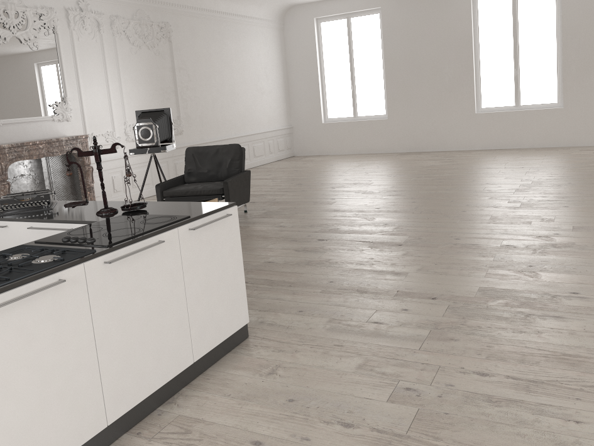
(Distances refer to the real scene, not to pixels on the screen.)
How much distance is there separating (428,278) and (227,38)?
8.99 meters

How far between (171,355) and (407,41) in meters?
11.3

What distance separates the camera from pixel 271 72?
13535mm

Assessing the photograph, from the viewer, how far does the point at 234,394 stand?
9.71 ft

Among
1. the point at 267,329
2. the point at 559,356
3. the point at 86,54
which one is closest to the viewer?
the point at 559,356

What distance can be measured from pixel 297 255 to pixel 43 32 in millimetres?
5310

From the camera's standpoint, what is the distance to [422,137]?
1304 centimetres

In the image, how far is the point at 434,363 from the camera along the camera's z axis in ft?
10.1

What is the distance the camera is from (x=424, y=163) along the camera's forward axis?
36.3ft

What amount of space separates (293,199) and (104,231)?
561 cm

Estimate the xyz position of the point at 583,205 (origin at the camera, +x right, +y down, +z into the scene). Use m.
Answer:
(3.28, -0.20, 6.39)

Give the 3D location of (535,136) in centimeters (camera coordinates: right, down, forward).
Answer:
(515, -186, 1193)

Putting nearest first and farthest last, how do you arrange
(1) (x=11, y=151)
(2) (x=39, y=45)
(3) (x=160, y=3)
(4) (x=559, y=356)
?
(4) (x=559, y=356) < (1) (x=11, y=151) < (2) (x=39, y=45) < (3) (x=160, y=3)

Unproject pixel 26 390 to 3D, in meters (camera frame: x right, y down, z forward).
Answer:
(-1.05, 0.65, 2.20)

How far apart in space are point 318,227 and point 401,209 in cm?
122

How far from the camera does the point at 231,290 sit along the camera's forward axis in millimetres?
3425

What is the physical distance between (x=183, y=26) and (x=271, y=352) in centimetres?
869

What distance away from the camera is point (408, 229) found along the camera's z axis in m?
5.98

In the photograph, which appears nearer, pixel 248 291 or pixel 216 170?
pixel 248 291

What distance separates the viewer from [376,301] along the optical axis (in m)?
4.06

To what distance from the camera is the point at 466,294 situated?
4044 millimetres

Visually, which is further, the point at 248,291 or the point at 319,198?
the point at 319,198
